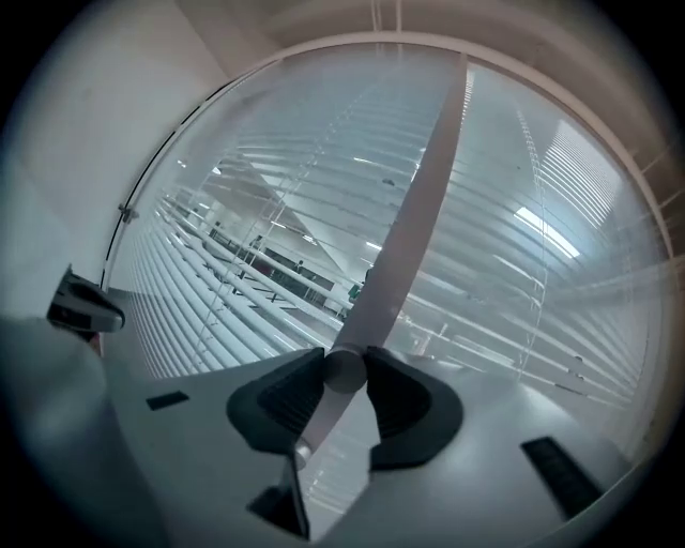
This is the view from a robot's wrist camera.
* **front-most of the surface at column 240, row 351, the small round knob seen at column 345, row 371:** The small round knob seen at column 345, row 371
* **distant one of the surface at column 225, row 304, the surface at column 416, row 234:** The surface at column 225, row 304
* **the surface at column 222, row 314 camera distance:** 176 millimetres
